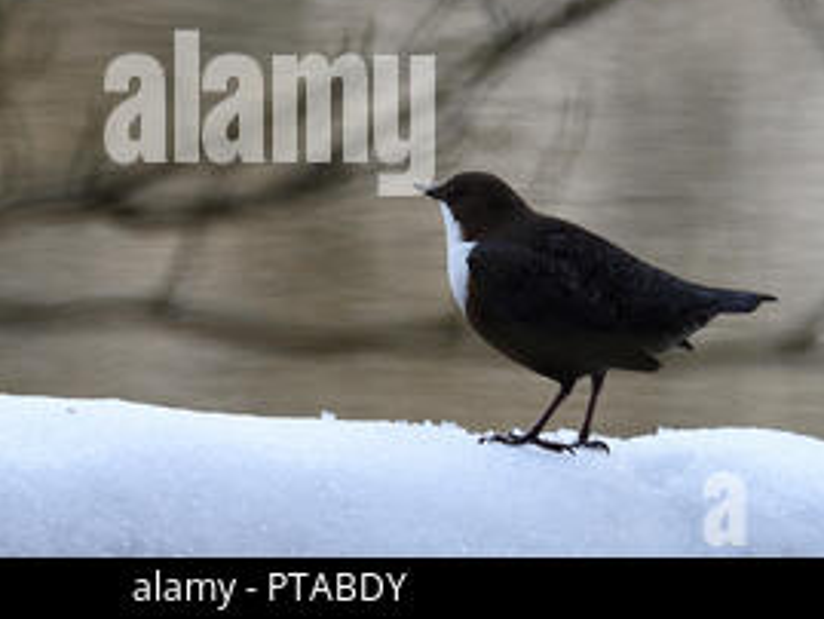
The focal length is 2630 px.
Operator: Distance of the white-throated dipper at x=565, y=295 from the lens?
Robot: 110.3 cm.
